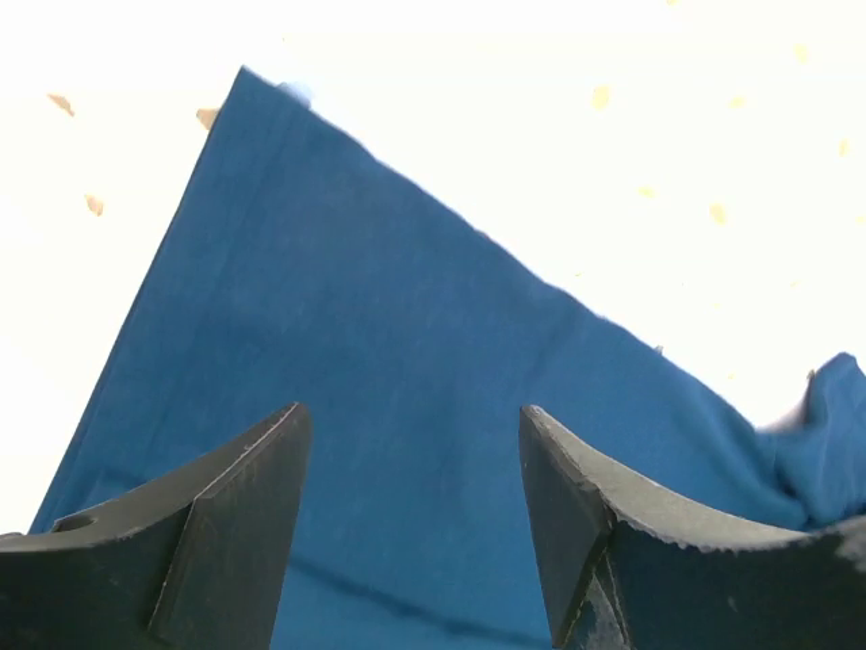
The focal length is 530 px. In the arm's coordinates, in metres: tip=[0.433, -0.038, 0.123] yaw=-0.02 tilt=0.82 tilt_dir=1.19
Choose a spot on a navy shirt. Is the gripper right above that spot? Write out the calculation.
Navy shirt: pixel (338, 298)
Going straight down, the gripper lands at: (339, 362)
Error right in the image ≈ 0.000 m
Error up in the image ≈ 0.030 m
Image right, in the arm's axes = (cos(yaw), sin(yaw)) = (cos(-0.02), sin(-0.02)) = (1.000, -0.020)
Image up, in the arm's axes = (-sin(yaw), cos(yaw)) = (0.020, 1.000)
Move = error right · image right + error up · image up = 0.000 · (1.000, -0.020) + 0.030 · (0.020, 1.000) = (0.001, 0.030) m
Goal = tip + move = (0.433, -0.038) + (0.001, 0.030) = (0.434, -0.008) m
Length of the move = √(0.001² + 0.030²) = 0.030 m
Lined up (within 0.02 m)? 0.030 ≥ 0.02, so no
